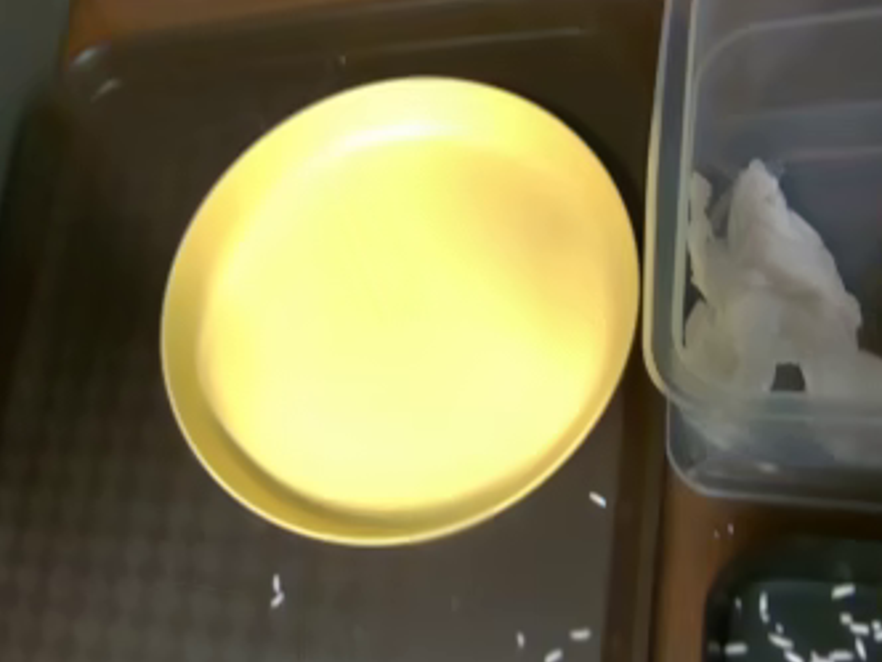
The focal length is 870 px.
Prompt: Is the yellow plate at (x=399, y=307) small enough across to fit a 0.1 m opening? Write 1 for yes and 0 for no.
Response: 0

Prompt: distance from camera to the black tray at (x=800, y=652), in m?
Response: 0.270

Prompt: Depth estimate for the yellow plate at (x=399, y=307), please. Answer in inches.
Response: 13.5

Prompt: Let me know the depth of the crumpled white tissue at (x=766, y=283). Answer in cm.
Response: 27.8

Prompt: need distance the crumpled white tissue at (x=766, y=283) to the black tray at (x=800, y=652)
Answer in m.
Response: 0.118

